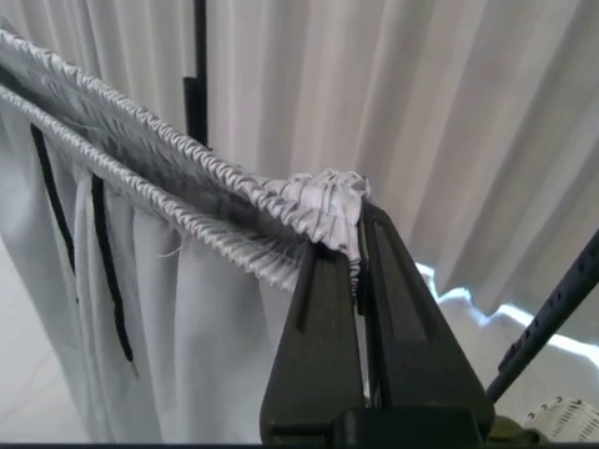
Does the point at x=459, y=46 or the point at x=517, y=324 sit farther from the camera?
The point at x=517, y=324.
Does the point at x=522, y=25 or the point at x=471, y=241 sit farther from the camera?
The point at x=471, y=241.
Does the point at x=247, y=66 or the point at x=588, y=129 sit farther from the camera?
The point at x=247, y=66.
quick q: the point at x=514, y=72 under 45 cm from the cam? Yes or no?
No.
